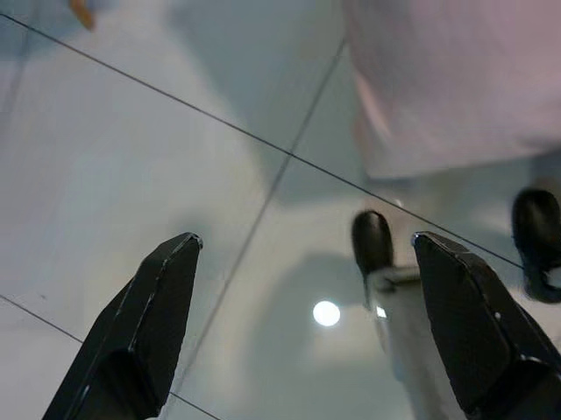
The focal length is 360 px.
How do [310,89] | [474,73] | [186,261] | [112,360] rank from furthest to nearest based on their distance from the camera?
1. [310,89]
2. [474,73]
3. [186,261]
4. [112,360]

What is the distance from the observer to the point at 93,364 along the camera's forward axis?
64 millimetres

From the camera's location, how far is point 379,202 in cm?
63.1

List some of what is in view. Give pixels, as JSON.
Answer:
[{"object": "white tiled floor", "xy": [131, 167]}]

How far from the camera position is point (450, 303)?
9.0cm

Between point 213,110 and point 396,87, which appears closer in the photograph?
point 396,87

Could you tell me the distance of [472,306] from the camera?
8.0 cm

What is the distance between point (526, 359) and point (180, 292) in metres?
0.076

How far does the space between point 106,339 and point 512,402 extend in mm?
81

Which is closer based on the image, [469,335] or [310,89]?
[469,335]

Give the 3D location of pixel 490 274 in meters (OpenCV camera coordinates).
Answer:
(0.047, 0.015, 0.081)

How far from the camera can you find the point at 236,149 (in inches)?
26.22

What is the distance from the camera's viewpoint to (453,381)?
0.089 meters

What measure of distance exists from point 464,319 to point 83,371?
0.263 feet

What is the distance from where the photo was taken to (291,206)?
65.3 cm

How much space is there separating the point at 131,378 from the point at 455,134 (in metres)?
0.236

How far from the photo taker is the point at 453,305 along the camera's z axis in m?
0.088

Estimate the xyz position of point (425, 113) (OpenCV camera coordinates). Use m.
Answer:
(0.096, -0.065, 0.240)
